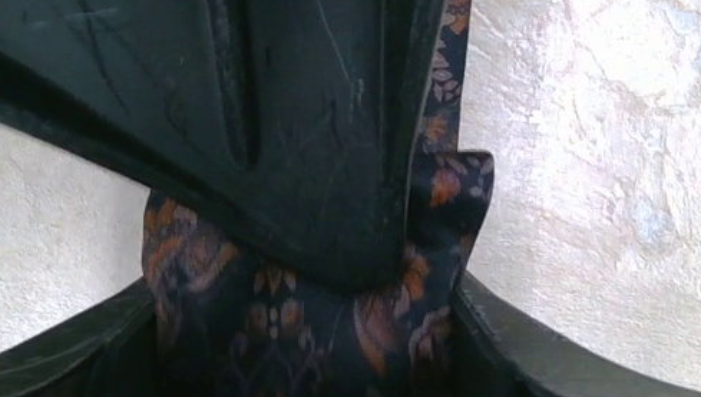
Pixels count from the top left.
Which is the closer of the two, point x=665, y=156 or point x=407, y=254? point x=407, y=254
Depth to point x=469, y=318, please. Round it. 4 inches
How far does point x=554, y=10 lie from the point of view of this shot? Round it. 6 inches
